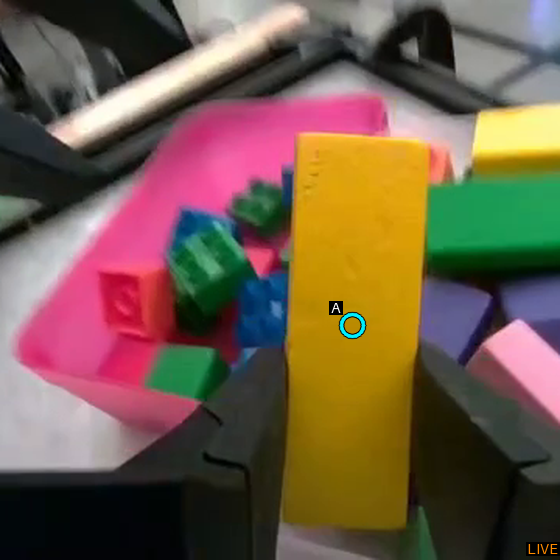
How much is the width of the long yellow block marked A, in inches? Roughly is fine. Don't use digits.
one inch
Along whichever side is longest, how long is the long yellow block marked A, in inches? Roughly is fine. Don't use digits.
three inches
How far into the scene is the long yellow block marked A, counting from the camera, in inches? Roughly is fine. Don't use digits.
four inches
